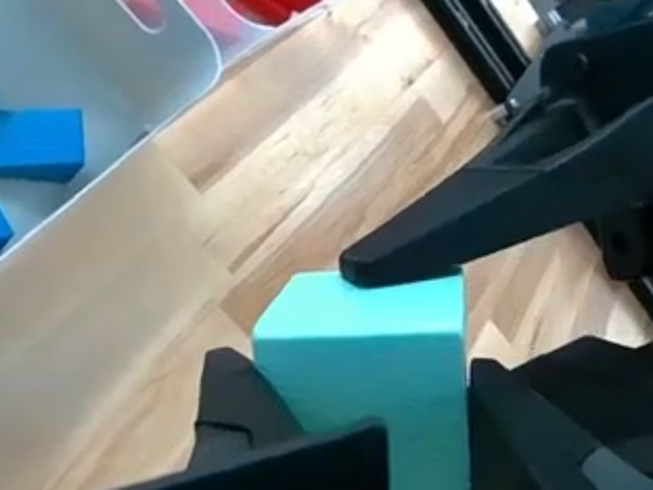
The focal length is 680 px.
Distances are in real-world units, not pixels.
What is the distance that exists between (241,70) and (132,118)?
102 millimetres

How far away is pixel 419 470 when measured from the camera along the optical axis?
10.6cm

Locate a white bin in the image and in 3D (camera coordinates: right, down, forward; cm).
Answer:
(36,21), at (-15.6, -12.0, 39.0)

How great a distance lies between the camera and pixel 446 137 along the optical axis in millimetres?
596

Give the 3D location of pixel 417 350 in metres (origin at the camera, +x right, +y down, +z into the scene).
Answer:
(0.014, 0.017, 0.105)

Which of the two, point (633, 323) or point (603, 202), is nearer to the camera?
point (603, 202)

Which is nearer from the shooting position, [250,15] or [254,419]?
[254,419]

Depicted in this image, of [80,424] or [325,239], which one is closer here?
[80,424]

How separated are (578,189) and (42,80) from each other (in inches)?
13.26

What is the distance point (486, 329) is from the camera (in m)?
0.55

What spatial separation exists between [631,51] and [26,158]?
292 mm

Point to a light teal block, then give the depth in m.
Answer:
(373, 382), 0.106 m

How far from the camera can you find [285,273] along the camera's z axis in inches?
17.45

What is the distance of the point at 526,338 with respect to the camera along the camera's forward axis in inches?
22.59

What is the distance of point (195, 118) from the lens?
1.449 feet

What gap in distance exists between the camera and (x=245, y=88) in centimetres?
47.6

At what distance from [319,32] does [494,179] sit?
43.8cm

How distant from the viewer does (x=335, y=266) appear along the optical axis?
46.8 cm

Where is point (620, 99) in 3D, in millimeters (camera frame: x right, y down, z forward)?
(68, -34, 151)
